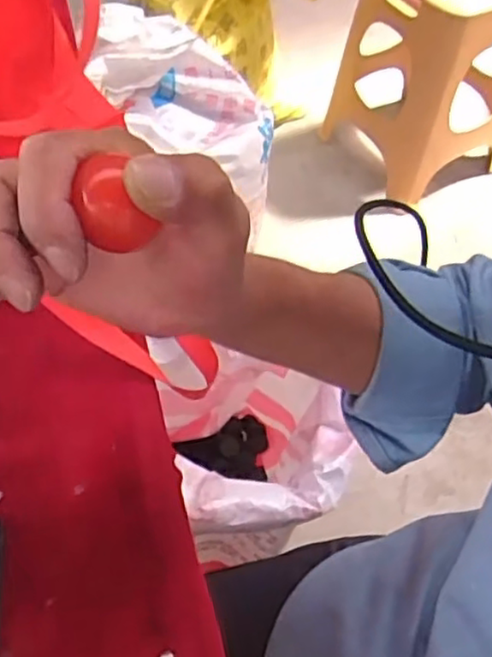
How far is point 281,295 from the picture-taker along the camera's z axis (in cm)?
33.2

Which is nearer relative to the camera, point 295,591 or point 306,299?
point 306,299

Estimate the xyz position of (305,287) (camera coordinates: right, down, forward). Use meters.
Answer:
(0.031, -0.021, 0.350)

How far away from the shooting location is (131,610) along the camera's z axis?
1.275 ft

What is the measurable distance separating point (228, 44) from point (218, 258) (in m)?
1.347

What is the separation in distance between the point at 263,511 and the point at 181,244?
16.66 inches

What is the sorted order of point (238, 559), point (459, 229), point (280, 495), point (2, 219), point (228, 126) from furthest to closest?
point (459, 229) → point (228, 126) → point (238, 559) → point (280, 495) → point (2, 219)

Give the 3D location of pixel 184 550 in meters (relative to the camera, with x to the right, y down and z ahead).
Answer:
(-0.039, 0.139, 0.413)

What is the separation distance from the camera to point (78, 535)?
0.412 m

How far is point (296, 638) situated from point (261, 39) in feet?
4.562

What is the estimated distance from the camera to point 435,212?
1.589 meters

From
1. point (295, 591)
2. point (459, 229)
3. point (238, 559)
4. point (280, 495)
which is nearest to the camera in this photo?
point (295, 591)

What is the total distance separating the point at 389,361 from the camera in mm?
394

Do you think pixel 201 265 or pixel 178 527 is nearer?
pixel 201 265

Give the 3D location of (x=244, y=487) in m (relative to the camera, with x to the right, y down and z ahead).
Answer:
(-0.002, 0.155, 0.647)

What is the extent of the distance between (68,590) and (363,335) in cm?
23.0

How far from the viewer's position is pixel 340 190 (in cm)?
163.9

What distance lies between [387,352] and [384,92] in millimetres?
1546

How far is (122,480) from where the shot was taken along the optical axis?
435mm

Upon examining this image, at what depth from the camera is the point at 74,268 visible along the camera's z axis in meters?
0.231

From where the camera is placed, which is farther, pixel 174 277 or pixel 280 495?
pixel 280 495

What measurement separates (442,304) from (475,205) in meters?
1.293

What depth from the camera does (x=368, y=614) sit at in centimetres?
53.8
